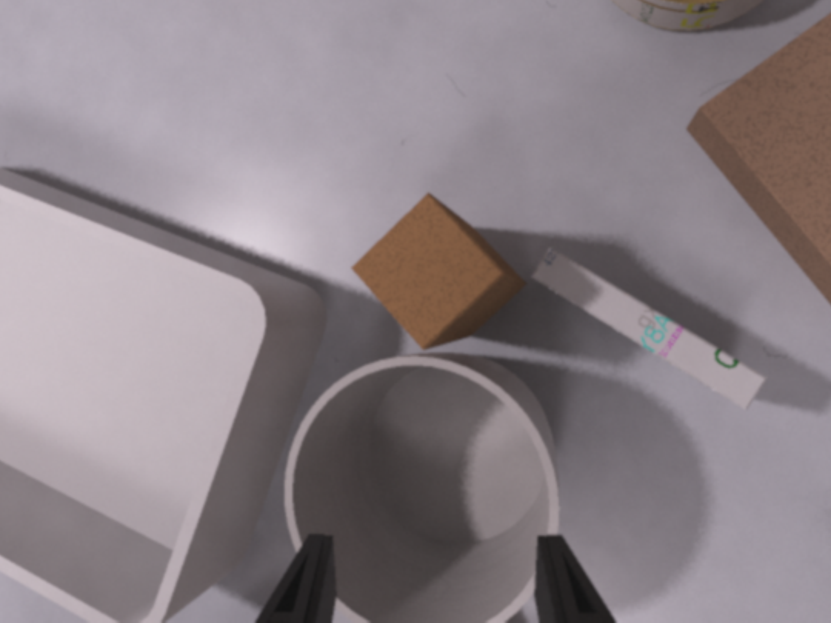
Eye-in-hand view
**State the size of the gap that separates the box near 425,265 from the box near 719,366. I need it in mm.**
5

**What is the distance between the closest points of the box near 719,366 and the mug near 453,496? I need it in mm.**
37

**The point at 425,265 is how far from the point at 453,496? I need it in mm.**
134

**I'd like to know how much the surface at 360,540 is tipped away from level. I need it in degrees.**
87

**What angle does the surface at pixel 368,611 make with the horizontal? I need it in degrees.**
88

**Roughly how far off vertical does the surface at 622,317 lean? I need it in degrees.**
90

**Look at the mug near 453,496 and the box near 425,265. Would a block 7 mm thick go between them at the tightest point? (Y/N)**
N.

